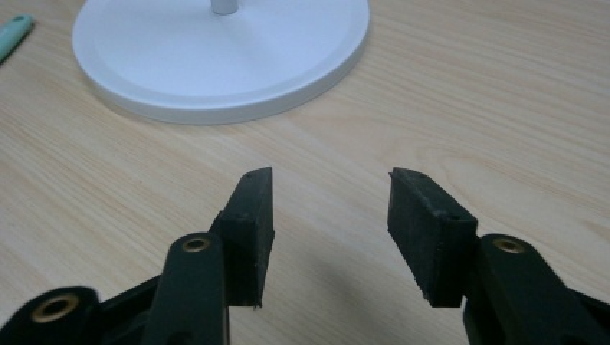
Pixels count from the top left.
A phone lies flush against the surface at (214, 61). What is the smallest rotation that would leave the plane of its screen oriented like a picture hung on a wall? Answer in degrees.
89°
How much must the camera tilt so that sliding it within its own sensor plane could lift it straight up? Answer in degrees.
57°
